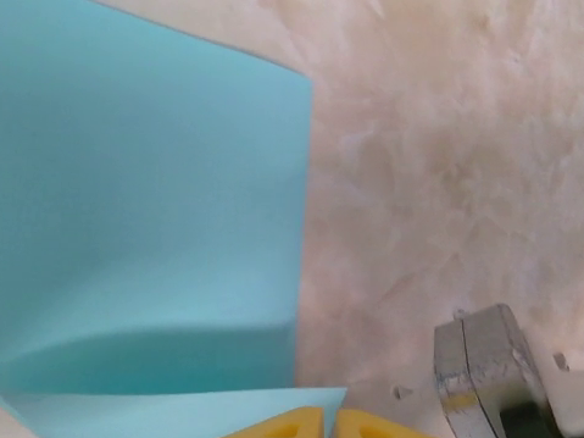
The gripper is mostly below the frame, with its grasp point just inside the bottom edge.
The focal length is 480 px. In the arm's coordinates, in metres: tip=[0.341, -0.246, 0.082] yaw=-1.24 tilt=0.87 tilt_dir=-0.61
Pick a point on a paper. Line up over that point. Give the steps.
Paper: pixel (140, 165)
Going straight down, the gripper lands at: (174, 371)
Error right in the image ~ -0.011 m
Error up in the image ~ 0.060 m
Image right, in the arm's axes = (cos(yaw), sin(yaw)) = (cos(-1.24), sin(-1.24)) = (0.325, -0.946)
Image up, in the arm's axes = (-sin(yaw), cos(yaw)) = (0.946, 0.325)
Move = error right * image right + error up * image up = -0.011 * (0.325, -0.946) + 0.060 * (0.946, 0.325) = (0.053, 0.030) m
Target = tip + move = (0.341, -0.246) + (0.053, 0.030) = (0.394, -0.216) m
Distance to move = sqrt(0.053**2 + 0.030**2) = 0.061 m
Lined up to begin with (within 0.02 m)? 0.061 >= 0.02, so no
